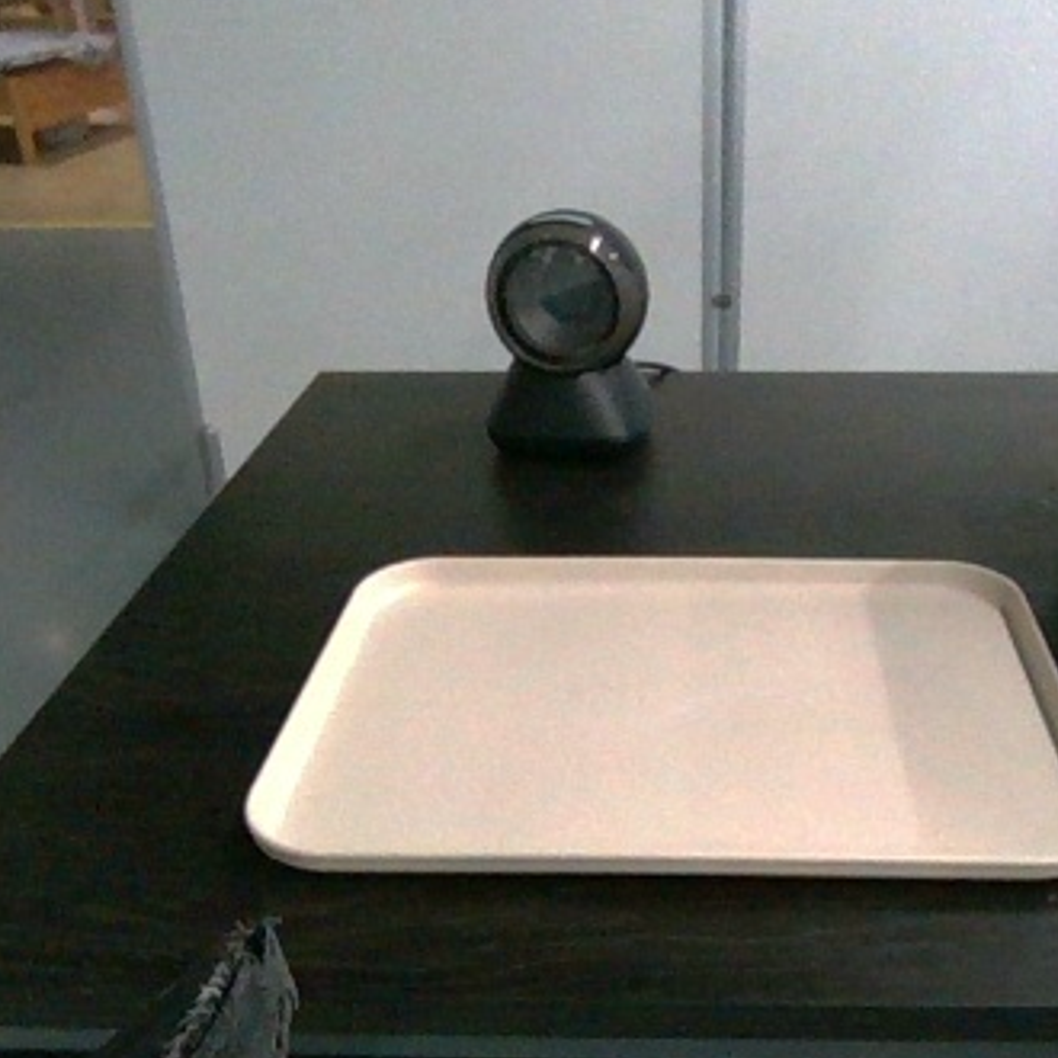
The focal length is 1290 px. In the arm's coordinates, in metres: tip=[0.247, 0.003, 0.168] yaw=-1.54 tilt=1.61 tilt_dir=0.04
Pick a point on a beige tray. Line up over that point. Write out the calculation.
Beige tray: pixel (758, 719)
Going straight down, the gripper lands: below the image
Error right in the image ≈ 0.019 m
Error up in the image ≈ 0.364 m
Image right, in the arm's axes = (cos(yaw), sin(yaw)) = (cos(-1.54), sin(-1.54)) = (0.031, -1.000)
Image up, in the arm's axes = (-sin(yaw), cos(yaw)) = (1.000, 0.031)
Move = error right × image right + error up × image up = 0.019 × (0.031, -1.000) + 0.364 × (1.000, 0.031) = (0.365, -0.008) m
New position = tip + move = (0.247, 0.003) + (0.365, -0.008) = (0.612, -0.005) m
Distance to move = √(0.365² + (-0.008)²) = 0.365 m
Lined up before the move (within 0.02 m)? 0.365 ≥ 0.02, so no
